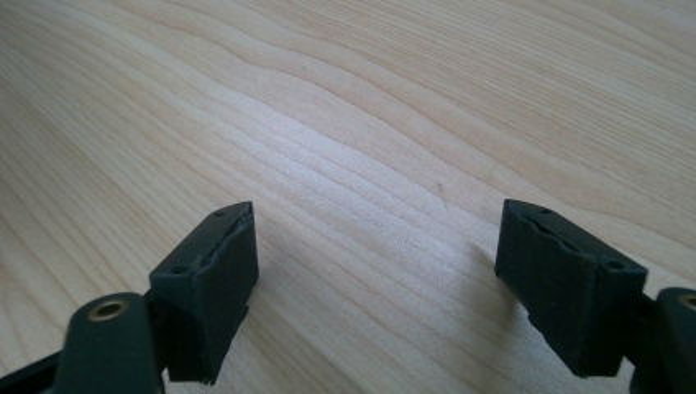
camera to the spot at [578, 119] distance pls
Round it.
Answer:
13 cm
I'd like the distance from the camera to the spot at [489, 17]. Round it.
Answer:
17 cm
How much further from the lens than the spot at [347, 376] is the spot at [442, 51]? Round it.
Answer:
6 cm
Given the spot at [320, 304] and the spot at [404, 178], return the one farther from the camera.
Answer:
The spot at [404, 178]
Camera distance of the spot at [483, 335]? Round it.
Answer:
10 cm
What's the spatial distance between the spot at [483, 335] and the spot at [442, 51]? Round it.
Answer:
12 cm
